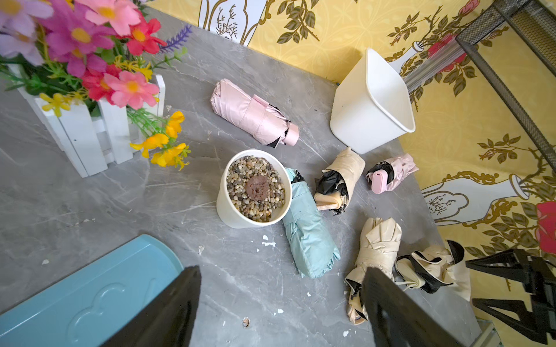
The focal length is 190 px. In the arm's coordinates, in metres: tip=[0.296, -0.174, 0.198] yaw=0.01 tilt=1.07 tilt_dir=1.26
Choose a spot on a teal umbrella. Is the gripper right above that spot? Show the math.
Teal umbrella: at (315, 252)
Going straight down, the gripper lands at: (201, 283)
Error right in the image ≈ 0.143 m
Error up in the image ≈ 0.037 m
Image right, in the arm's axes = (cos(yaw), sin(yaw)) = (cos(0.01), sin(0.01)) = (1.000, 0.010)
Image up, in the arm's axes = (-sin(yaw), cos(yaw)) = (-0.010, 1.000)
Move = error right × image right + error up × image up = 0.143 × (1.000, 0.010) + 0.037 × (-0.010, 1.000) = (0.143, 0.038) m
Goal = tip + move = (0.296, -0.174) + (0.143, 0.038) = (0.439, -0.136) m
Length of the move = √(0.143² + 0.038²) = 0.148 m
Lined up (within 0.02 m)? 0.148 ≥ 0.02, so no
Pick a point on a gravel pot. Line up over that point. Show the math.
Gravel pot: at (242, 221)
Going straight down, the gripper lands at: (201, 283)
Error right in the image ≈ 0.018 m
Error up in the image ≈ 0.056 m
Image right, in the arm's axes = (cos(yaw), sin(yaw)) = (cos(0.01), sin(0.01)) = (1.000, 0.010)
Image up, in the arm's axes = (-sin(yaw), cos(yaw)) = (-0.010, 1.000)
Move = error right × image right + error up × image up = 0.018 × (1.000, 0.010) + 0.056 × (-0.010, 1.000) = (0.017, 0.056) m
Goal = tip + move = (0.296, -0.174) + (0.017, 0.056) = (0.313, -0.118) m
Length of the move = √(0.017² + 0.056²) = 0.059 m
Lined up before the move (within 0.02 m)? 0.059 ≥ 0.02, so no
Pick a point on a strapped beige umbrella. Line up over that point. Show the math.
Strapped beige umbrella: at (381, 233)
Going straight down, the gripper lands at: (201, 283)
Error right in the image ≈ 0.301 m
Error up in the image ≈ 0.078 m
Image right, in the arm's axes = (cos(yaw), sin(yaw)) = (cos(0.01), sin(0.01)) = (1.000, 0.010)
Image up, in the arm's axes = (-sin(yaw), cos(yaw)) = (-0.010, 1.000)
Move = error right × image right + error up × image up = 0.301 × (1.000, 0.010) + 0.078 × (-0.010, 1.000) = (0.300, 0.081) m
Goal = tip + move = (0.296, -0.174) + (0.300, 0.081) = (0.596, -0.093) m
Length of the move = √(0.300² + 0.081²) = 0.311 m
Lined up before the move (within 0.02 m)? 0.311 ≥ 0.02, so no
